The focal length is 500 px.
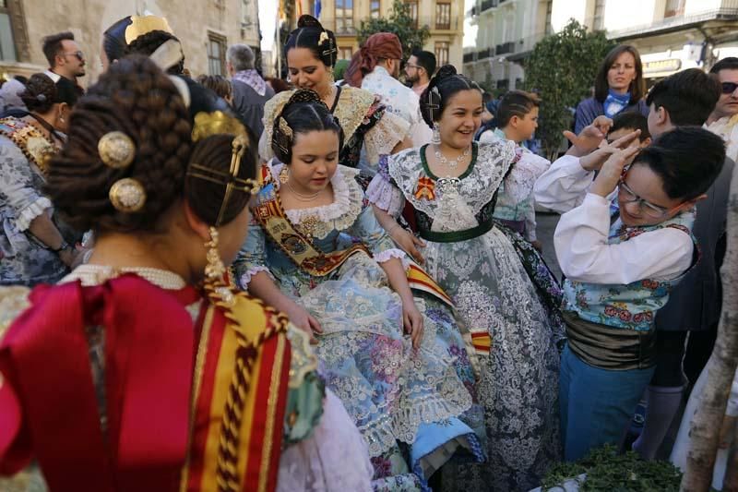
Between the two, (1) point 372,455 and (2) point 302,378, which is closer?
(2) point 302,378

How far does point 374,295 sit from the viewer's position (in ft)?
7.04

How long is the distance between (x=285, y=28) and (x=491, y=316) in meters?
27.9

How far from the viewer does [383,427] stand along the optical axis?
1.85 m

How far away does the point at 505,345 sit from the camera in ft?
8.38

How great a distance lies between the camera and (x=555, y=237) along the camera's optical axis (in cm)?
212

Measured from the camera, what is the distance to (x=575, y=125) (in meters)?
4.41

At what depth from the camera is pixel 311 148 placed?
2.16 meters

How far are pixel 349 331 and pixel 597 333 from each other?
106 cm

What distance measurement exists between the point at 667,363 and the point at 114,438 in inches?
101

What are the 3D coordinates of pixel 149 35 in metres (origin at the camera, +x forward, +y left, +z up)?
(2.52, 1.11, 1.07)

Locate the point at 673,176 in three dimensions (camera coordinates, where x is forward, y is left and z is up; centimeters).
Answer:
(183, -112, 25)

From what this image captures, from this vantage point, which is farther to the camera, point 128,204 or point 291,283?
point 291,283

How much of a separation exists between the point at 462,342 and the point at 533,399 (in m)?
0.48

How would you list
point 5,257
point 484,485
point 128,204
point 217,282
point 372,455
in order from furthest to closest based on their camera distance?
point 5,257 → point 484,485 → point 372,455 → point 217,282 → point 128,204

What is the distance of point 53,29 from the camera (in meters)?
9.87

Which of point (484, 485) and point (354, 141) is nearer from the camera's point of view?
point (484, 485)

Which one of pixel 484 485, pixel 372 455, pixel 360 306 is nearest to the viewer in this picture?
pixel 372 455

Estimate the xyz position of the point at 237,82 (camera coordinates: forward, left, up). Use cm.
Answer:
(527, 139, 173)

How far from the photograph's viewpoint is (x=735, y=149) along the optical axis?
3.40m

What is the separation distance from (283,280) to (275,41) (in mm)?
20941

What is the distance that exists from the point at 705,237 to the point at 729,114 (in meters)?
1.60

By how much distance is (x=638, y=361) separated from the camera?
2109 mm
